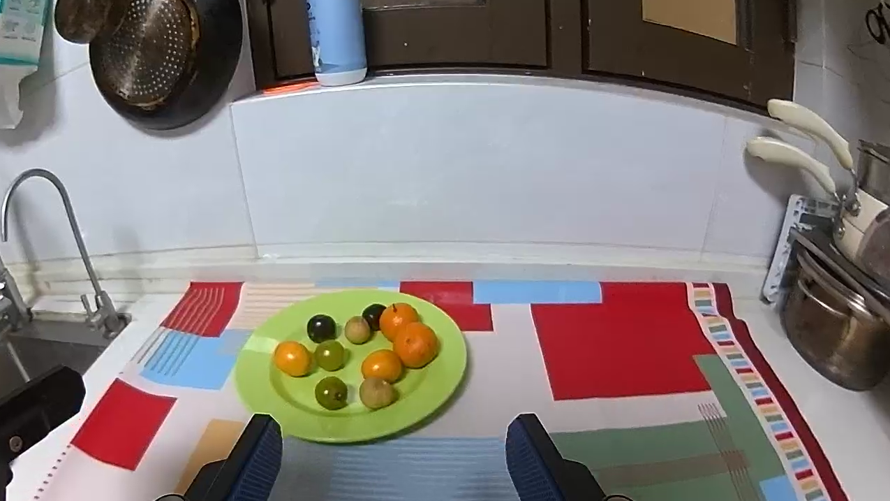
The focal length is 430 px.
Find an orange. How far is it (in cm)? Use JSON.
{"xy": [416, 342], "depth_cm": 38.3}
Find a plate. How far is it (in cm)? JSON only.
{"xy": [273, 393], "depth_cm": 36.9}
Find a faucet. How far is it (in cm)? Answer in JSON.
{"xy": [102, 317], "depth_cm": 49.0}
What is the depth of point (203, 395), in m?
0.385
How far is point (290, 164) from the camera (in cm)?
46.8
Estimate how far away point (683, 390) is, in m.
0.341
